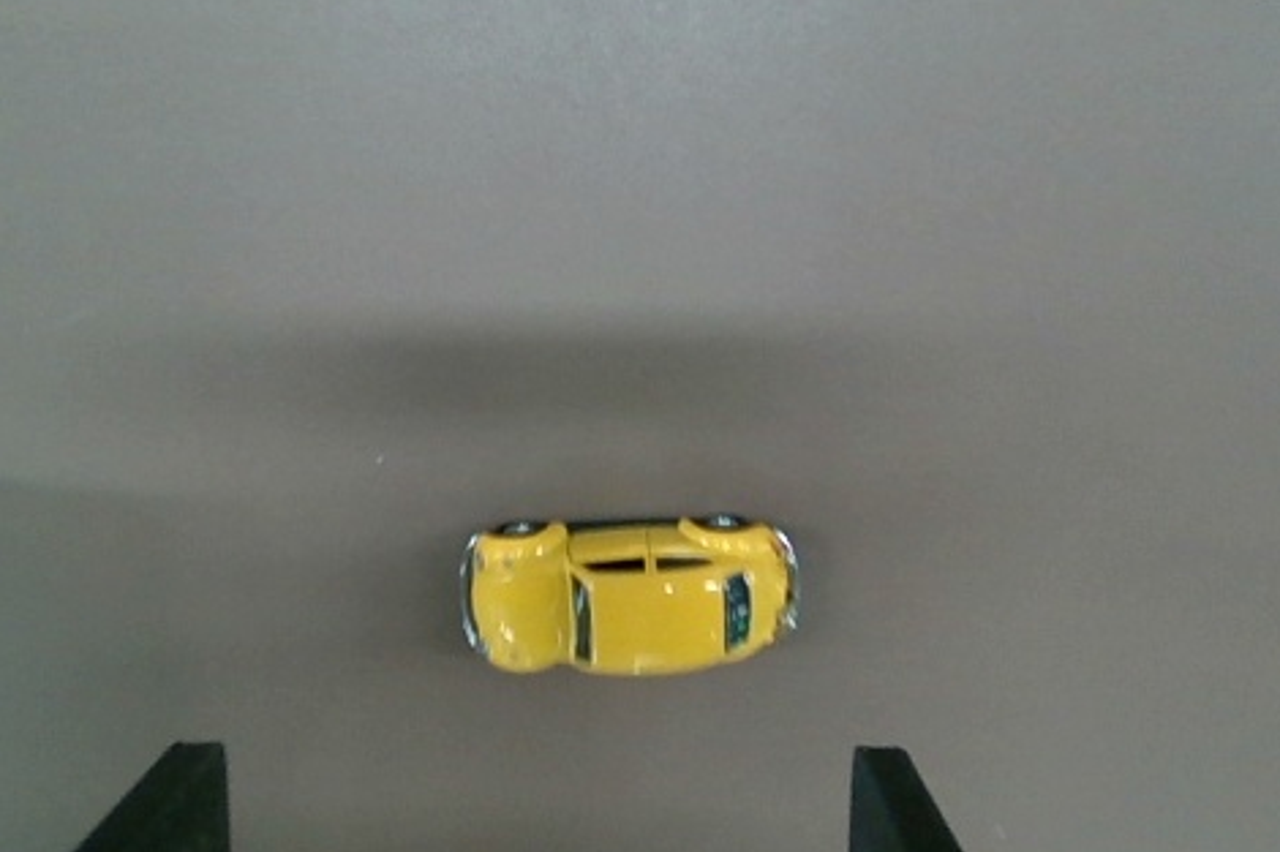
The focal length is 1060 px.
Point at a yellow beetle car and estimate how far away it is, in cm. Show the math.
Pixel: (635, 597)
Edges: (461, 601), (796, 591)
Span in the image = √((796 − 461)² + (601 − 591)²) = 335 px
Real span ≈ 11.3 cm
Distance from the camera = focal length × real span ÷ span in the image = 1060 × 11.3 ÷ 335 = 35.8 cm
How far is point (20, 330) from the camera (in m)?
0.346
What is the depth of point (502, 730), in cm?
37.8
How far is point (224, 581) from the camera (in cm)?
36.4
